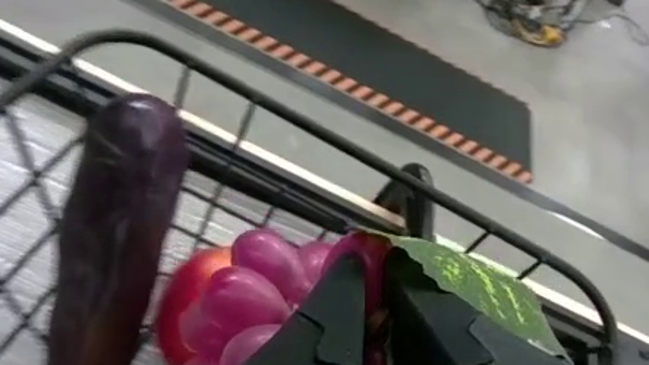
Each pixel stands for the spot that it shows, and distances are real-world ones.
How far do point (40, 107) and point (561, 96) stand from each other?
2.365m

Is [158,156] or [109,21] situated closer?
[158,156]

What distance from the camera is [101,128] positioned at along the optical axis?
0.532 ft

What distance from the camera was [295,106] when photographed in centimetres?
157.7

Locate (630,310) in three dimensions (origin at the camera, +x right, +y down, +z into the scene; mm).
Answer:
(1037, 431, 1563)

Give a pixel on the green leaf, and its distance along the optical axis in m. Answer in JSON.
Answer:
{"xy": [475, 289], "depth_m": 0.091}

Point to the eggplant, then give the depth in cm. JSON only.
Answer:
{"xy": [112, 236], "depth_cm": 16.2}

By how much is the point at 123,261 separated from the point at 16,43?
201 mm

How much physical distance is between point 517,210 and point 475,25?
110.2 centimetres

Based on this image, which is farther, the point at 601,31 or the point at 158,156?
the point at 601,31

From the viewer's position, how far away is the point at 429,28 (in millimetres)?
2171

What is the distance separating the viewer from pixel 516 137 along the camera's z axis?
6.272 ft

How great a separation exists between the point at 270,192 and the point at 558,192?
177.1 centimetres

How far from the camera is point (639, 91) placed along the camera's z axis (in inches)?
100.16

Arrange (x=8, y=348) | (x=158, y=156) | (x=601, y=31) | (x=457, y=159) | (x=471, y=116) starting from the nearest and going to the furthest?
(x=158, y=156) < (x=8, y=348) < (x=457, y=159) < (x=471, y=116) < (x=601, y=31)

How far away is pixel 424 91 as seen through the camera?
6.123 feet

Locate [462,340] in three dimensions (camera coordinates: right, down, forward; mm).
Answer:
(20, 22, 66)

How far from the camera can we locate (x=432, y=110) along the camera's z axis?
1.820 m

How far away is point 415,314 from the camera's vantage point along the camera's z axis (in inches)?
3.04
